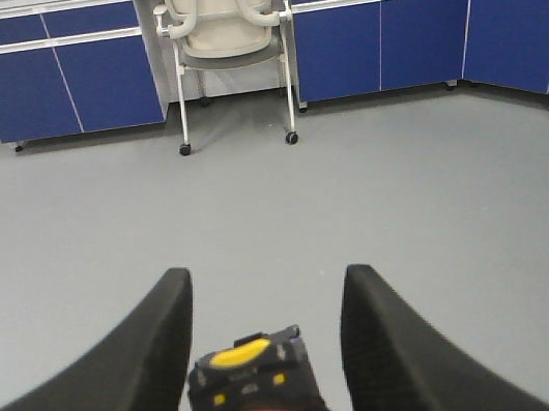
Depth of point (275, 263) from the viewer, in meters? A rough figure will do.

1.6 m

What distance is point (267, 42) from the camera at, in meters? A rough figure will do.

2.1 m

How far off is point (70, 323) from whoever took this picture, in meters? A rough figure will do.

1.5 m

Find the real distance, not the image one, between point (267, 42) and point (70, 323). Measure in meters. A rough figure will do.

1.3 m

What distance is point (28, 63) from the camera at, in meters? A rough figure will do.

2.2 m

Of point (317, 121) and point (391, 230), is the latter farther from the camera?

no

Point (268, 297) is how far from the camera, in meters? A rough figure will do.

1.5 m

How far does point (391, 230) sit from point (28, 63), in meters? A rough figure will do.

1.7 m

